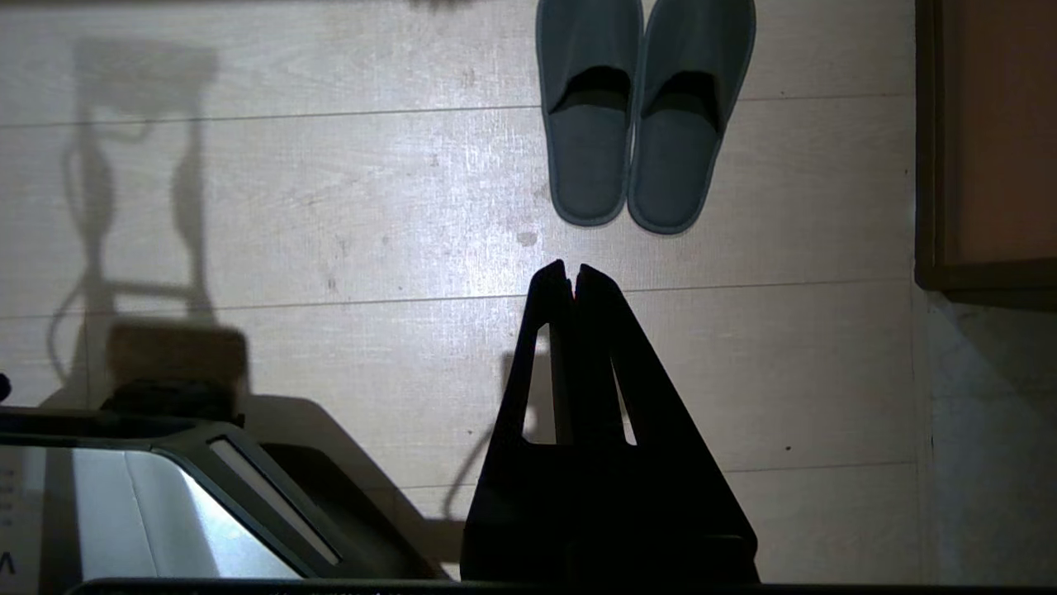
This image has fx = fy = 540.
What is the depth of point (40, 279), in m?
0.55
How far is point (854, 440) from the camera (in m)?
0.57
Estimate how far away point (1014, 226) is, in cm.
46.7
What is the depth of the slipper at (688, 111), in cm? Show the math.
Real size ≈ 9.6 cm
Edges: (636, 98), (728, 122)
Size in pixels = sqrt((728 - 636)^2 + (122 - 98)^2) = 95 px
Depth = focal length * real size / size in pixels = 540 * 9.6 / 95 = 54.6 cm
